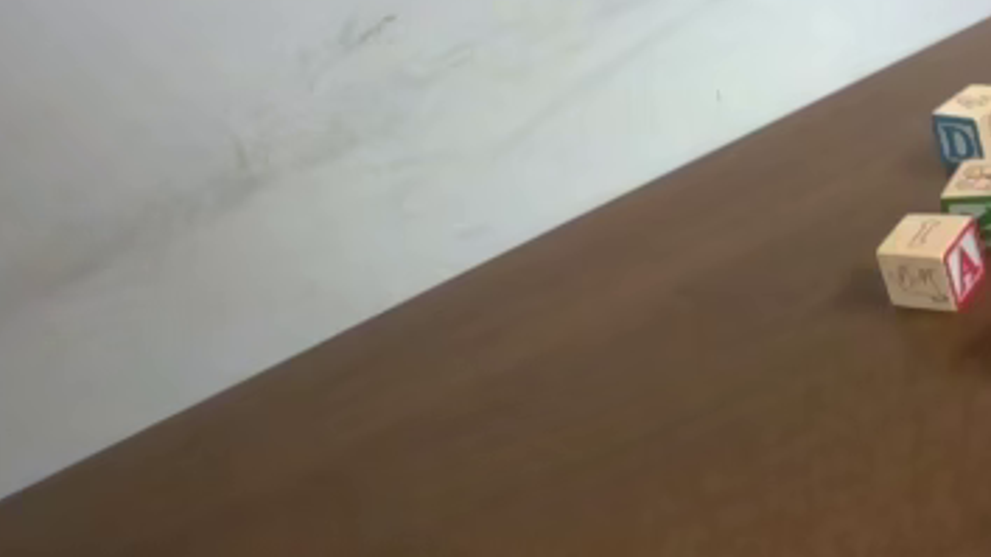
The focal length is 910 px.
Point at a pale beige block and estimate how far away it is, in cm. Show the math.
Position in the image: (933, 258)
Endpoints: (880, 261), (984, 261)
Apparent size = 984 - 880 = 104 px
Physical size ~ 4.3 cm
Distance from the camera = focal length * physical size / apparent size = 910 * 4.3 / 104 = 37.6 cm
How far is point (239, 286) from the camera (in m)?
0.62
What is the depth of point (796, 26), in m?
0.59
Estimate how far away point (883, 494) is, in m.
0.32
